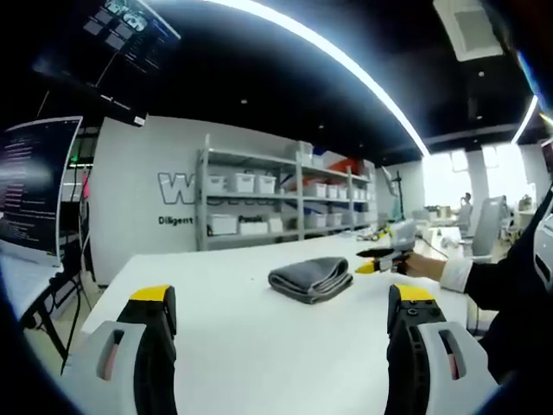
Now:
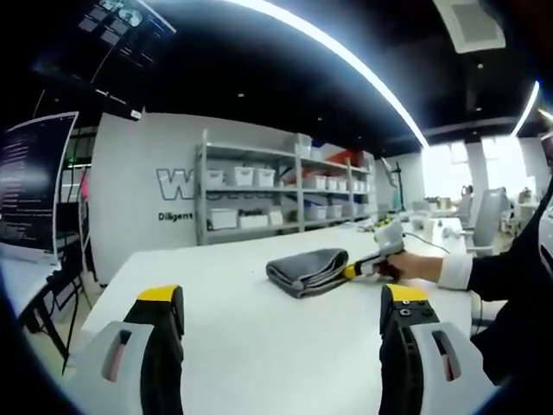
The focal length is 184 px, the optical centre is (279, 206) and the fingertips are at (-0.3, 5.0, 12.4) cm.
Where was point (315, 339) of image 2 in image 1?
[317, 345]
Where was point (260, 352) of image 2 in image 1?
[261, 356]
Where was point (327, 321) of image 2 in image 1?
[330, 327]
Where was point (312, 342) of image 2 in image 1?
[314, 348]
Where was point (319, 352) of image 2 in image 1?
[321, 357]
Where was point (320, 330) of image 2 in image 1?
[323, 336]
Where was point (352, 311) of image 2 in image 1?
[355, 318]
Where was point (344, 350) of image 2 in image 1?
[347, 356]
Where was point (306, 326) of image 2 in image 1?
[308, 332]
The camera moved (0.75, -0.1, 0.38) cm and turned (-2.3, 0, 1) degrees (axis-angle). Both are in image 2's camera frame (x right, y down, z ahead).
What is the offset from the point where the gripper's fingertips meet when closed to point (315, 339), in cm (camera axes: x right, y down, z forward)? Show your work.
Same point in image 1: (317, 345)
Lens distortion: too large to triangulate
Depth by eye ≈ 21.9 cm
Right of the camera ≈ 5.3 cm
Down from the camera ≈ 19.9 cm
Offset = (right, down, depth) - fingertips = (5.3, 19.9, 21.9) - (-0.3, 5.0, 12.4) = (5.6, 14.9, 9.5) cm
Between the fingers? no
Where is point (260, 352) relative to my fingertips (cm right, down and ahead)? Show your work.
Same point in image 1: (261, 356)
Lens distortion: too large to triangulate
Depth by eye ≈ 19.6 cm
Right of the camera ≈ -2.7 cm
Down from the camera ≈ 20.3 cm
Offset = (right, down, depth) - fingertips = (-2.7, 20.3, 19.6) - (-0.3, 5.0, 12.4) = (-2.4, 15.3, 7.2) cm
Between the fingers? no
